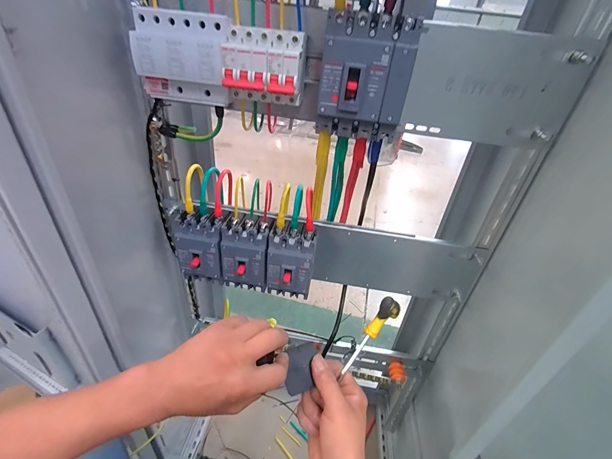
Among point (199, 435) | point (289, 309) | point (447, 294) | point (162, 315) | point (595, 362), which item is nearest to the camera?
point (447, 294)

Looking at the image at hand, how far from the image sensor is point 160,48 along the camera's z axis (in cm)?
35.4

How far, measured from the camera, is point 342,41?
1.069 ft

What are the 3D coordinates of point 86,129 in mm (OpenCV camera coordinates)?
(-321, -146, 448)

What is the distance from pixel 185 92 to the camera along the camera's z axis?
0.388m

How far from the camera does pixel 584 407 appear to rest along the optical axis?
715 mm

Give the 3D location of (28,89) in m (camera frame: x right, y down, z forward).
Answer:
(-0.336, -0.169, 0.370)

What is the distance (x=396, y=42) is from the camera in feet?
1.067

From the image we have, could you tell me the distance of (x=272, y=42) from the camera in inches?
13.87

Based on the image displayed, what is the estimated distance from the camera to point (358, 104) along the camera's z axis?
352 millimetres

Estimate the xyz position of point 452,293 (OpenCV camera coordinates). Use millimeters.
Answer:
(273, 120, 567)

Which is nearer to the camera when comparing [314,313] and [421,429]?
[421,429]

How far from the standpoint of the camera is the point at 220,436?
2.972 ft

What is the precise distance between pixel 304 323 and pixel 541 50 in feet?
3.799

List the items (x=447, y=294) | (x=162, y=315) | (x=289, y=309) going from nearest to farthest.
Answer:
(x=447, y=294) → (x=162, y=315) → (x=289, y=309)

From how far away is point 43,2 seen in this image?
0.326 meters

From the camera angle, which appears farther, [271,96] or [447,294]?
[447,294]

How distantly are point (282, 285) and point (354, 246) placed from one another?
0.144m

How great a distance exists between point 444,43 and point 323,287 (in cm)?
119.1

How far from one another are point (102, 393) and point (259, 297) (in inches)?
40.56

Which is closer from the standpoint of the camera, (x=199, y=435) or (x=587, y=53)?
(x=587, y=53)

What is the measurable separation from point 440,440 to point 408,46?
71.6 centimetres

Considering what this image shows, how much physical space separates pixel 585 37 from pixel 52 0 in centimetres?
59.5
